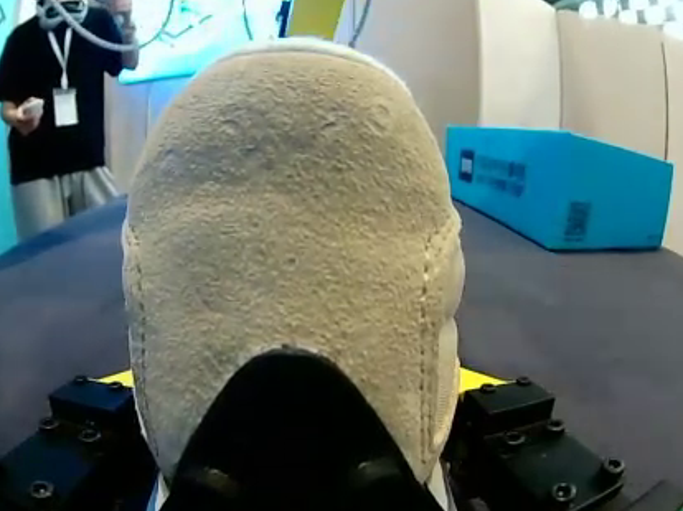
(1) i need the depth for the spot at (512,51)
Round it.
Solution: That's 147 cm.
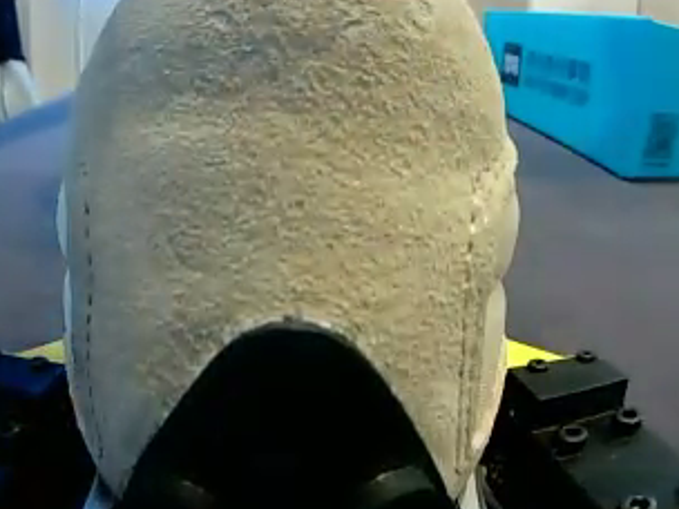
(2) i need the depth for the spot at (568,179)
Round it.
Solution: That's 36 cm.
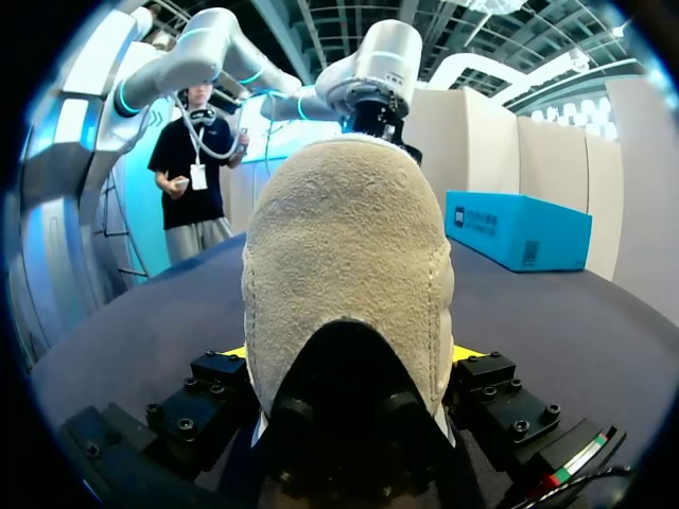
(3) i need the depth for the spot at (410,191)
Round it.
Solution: That's 7 cm.
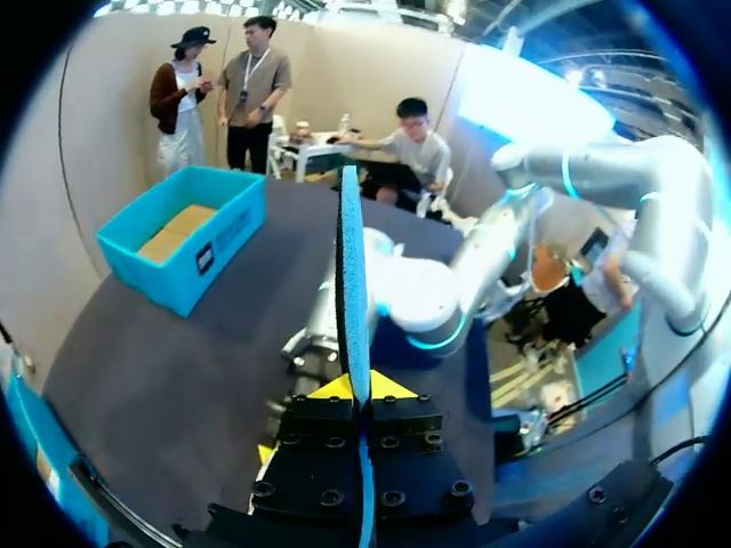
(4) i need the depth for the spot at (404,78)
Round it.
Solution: That's 152 cm.
